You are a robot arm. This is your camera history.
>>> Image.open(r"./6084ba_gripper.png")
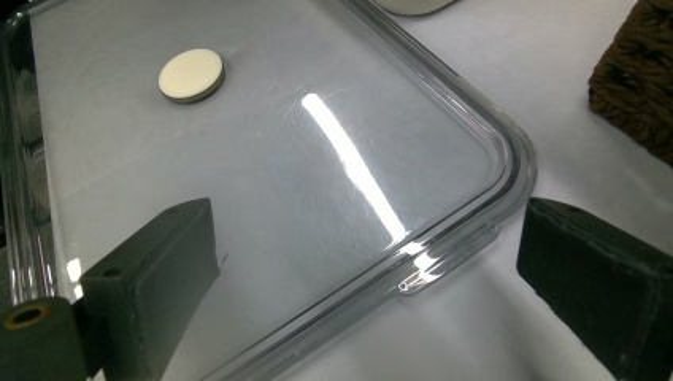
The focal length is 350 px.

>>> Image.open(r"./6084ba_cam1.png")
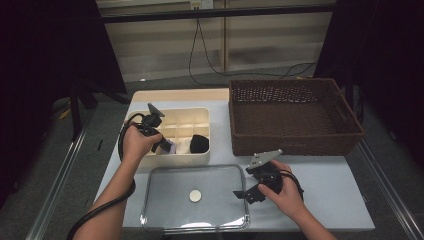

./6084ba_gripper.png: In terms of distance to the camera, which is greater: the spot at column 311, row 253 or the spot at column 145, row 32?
the spot at column 145, row 32
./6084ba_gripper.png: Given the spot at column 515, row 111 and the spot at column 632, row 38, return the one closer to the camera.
That would be the spot at column 632, row 38.
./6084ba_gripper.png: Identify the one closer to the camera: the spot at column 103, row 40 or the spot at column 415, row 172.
The spot at column 415, row 172 is in front.
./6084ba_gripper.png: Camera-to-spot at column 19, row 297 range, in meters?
The depth is 0.136 m.
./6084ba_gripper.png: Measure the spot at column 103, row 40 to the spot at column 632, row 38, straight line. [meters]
They're about 0.269 m apart.
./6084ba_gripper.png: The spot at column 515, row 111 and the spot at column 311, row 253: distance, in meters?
Roughly 0.104 m.
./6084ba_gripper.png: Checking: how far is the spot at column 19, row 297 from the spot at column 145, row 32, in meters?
They're about 0.161 m apart.
